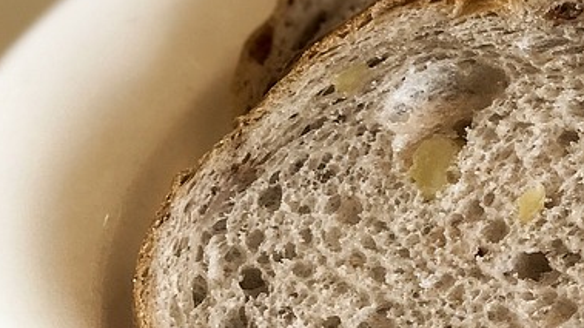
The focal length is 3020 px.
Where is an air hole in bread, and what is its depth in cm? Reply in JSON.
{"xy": [439, 100], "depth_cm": 40.2}
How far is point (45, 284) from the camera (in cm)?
39.0
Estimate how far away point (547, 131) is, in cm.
39.3
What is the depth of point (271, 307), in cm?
38.9
